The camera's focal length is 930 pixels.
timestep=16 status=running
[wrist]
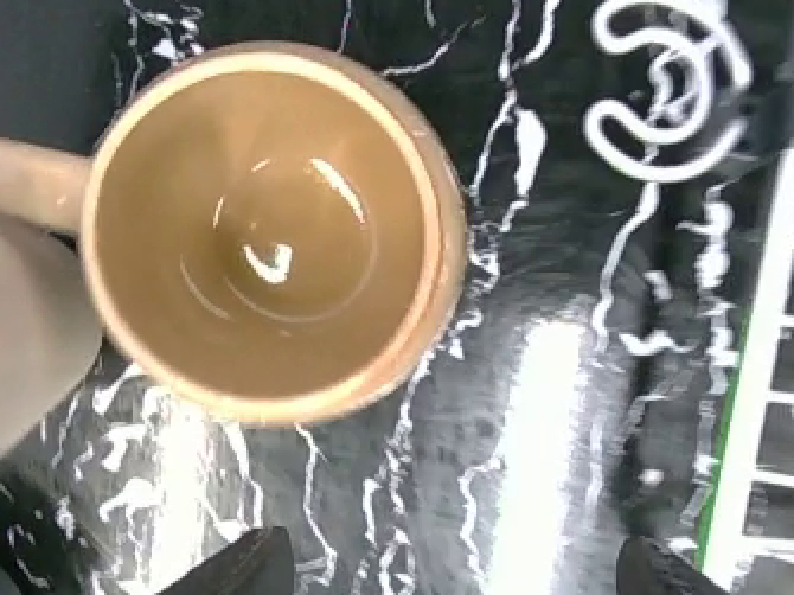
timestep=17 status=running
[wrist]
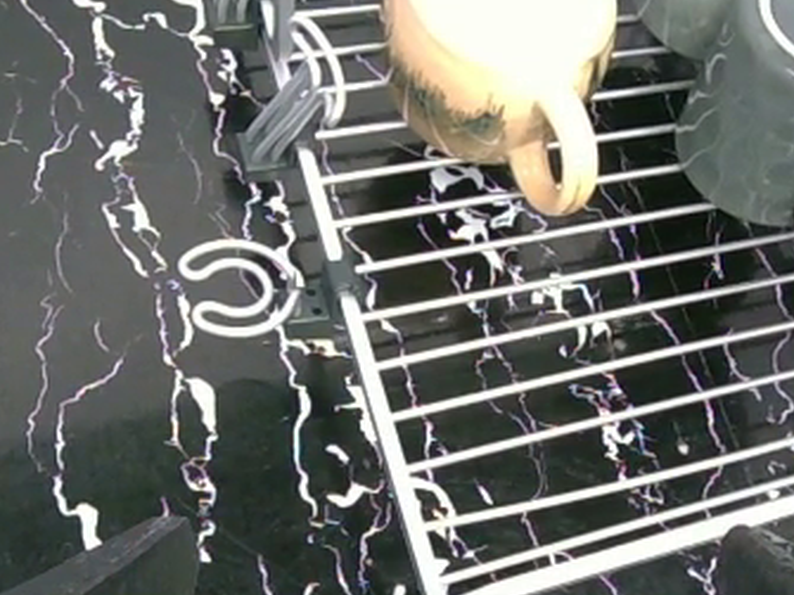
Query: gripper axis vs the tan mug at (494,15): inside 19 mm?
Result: no
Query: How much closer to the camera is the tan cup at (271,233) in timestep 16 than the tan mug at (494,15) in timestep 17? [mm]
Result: 65
